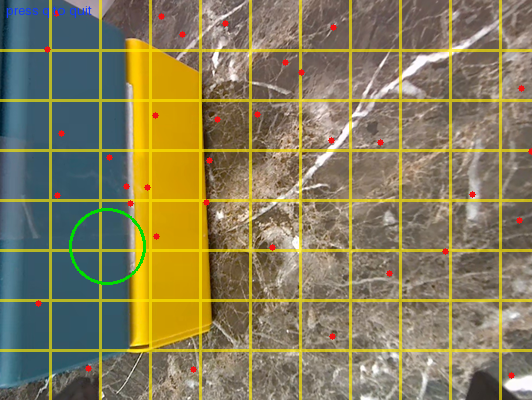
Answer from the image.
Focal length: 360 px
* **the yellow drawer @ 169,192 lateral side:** Left
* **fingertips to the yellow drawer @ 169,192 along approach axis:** 18 cm
